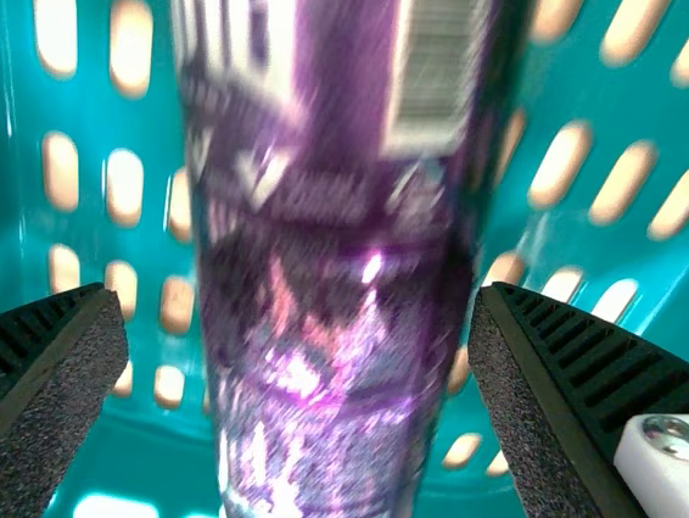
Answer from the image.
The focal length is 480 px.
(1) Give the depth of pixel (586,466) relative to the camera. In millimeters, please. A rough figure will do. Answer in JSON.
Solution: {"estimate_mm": 67}
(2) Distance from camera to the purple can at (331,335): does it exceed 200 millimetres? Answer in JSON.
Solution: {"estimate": false}
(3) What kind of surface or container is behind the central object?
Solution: A teal plastic basket with slots
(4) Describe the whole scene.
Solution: A shiny purple can with white markings on it fills the middle of the view, slightly blurred. Dark, textured gripper fingers with ridges are on either side of it. Behind it is a glossy teal plastic basket with rows of elongated holes that show a pale surface beyond.
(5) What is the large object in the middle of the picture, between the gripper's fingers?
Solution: A shiny purple can
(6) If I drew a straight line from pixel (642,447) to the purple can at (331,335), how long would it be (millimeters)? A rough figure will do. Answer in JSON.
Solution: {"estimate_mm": 49}
